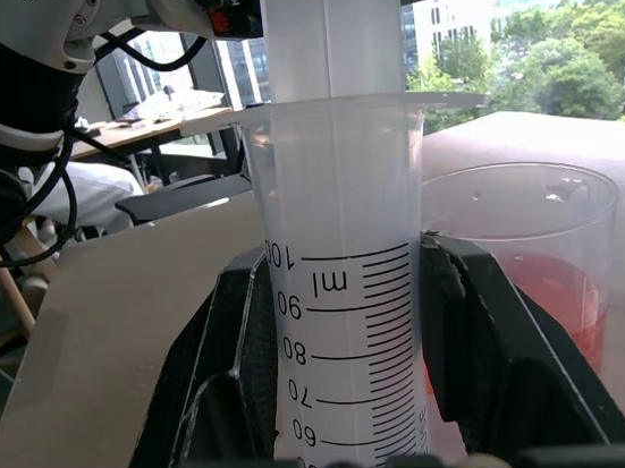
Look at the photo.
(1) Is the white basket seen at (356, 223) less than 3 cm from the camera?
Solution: I don't see any white basket in this image.
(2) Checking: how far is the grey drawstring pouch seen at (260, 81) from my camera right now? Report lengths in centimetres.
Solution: I can't tell, because I don't see any grey drawstring pouch.
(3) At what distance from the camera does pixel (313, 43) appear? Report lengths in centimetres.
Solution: 7.9 cm or so.
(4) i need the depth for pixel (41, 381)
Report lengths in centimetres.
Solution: It's about 31.3 cm away.
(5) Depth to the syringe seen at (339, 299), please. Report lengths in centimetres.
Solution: Close to 8.4 cm.
